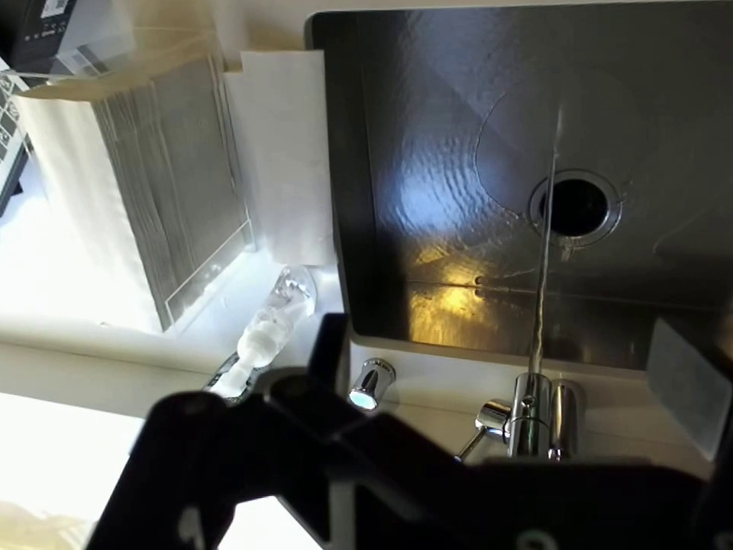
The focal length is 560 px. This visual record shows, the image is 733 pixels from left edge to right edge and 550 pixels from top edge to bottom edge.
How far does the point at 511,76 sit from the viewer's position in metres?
0.66

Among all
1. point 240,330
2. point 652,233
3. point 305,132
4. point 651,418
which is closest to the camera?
point 305,132

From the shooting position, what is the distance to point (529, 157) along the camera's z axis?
0.71m

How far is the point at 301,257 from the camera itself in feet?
2.17

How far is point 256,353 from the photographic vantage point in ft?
2.04

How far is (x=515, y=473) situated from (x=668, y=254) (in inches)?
29.16

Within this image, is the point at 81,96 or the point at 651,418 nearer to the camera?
the point at 81,96

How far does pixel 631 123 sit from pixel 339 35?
14.02 inches

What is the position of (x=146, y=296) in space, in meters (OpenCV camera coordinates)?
(-0.210, 0.020, 0.548)

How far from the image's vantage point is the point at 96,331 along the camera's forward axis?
3.024ft

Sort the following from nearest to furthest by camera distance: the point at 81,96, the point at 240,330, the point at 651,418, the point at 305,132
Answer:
the point at 81,96, the point at 305,132, the point at 651,418, the point at 240,330

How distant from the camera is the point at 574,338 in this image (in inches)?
29.28

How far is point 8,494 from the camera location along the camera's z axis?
1.00m

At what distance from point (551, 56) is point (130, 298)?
0.53 meters

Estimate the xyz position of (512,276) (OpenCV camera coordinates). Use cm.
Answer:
(21.6, 0.3, 81.7)

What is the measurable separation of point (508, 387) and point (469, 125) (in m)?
0.34

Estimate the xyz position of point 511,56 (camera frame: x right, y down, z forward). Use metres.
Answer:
(0.171, -0.256, 0.649)

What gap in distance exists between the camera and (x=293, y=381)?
0.12 m

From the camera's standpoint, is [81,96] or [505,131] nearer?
[81,96]

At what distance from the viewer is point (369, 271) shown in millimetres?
828

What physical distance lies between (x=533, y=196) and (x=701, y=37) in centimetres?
25.5

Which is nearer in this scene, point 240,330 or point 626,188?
point 626,188

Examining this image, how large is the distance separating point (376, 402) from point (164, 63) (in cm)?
45.3
